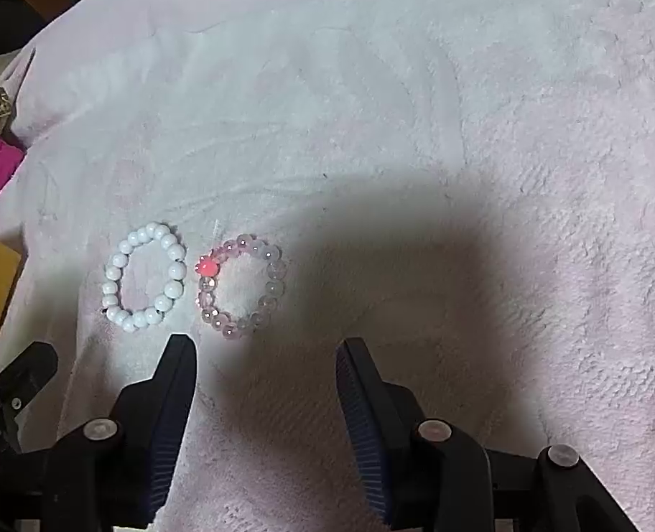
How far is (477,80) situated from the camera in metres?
0.201

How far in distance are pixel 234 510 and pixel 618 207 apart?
187 millimetres

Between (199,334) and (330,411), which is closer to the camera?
(330,411)

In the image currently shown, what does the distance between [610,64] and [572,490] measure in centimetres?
19.9

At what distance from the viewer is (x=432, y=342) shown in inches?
6.03

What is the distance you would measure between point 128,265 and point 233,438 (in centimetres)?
13.6

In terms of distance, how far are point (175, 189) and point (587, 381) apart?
24.8cm

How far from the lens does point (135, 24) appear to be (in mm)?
459

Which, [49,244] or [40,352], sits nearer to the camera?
[40,352]

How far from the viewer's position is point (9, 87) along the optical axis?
1.780 ft

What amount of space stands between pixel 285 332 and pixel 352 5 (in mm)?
250

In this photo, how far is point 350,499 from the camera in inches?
5.39

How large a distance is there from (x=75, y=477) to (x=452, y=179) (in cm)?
17.1

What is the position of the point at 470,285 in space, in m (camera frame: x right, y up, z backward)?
(0.053, -0.008, -0.157)

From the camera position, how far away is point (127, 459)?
0.070 meters

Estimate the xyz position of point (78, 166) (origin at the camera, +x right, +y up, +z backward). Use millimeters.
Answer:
(-240, 95, -373)

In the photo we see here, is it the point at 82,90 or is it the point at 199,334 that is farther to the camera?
the point at 82,90

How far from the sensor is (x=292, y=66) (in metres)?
0.280

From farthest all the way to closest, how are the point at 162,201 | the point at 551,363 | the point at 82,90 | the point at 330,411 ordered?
the point at 82,90 > the point at 162,201 > the point at 330,411 > the point at 551,363

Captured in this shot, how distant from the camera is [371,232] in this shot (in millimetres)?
186

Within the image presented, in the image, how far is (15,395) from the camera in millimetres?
149

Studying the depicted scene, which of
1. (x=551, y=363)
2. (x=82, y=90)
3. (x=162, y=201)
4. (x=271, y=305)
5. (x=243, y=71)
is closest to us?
(x=551, y=363)

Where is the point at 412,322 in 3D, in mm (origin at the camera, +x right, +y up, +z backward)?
(31, -21, -160)
